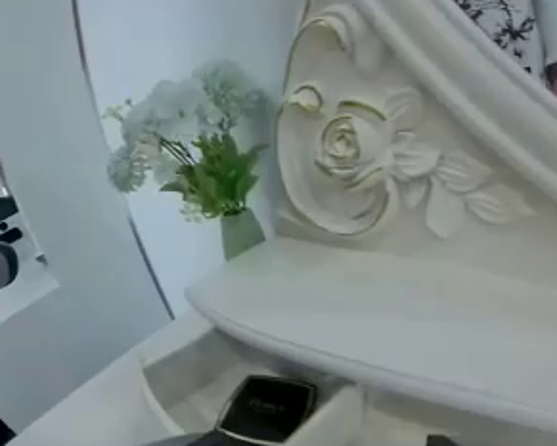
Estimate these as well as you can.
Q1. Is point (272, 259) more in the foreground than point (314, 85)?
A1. No.

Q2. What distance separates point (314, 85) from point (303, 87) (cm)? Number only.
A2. 1.1

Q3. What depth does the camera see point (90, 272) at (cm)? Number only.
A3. 72.2

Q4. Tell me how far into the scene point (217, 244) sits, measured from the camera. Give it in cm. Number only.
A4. 53.7

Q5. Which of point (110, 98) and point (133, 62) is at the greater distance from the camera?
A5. point (110, 98)

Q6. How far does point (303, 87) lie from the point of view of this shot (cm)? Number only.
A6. 24.8

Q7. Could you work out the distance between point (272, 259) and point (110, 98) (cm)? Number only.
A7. 61.3

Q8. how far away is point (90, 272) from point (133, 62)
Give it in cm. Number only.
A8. 52.6

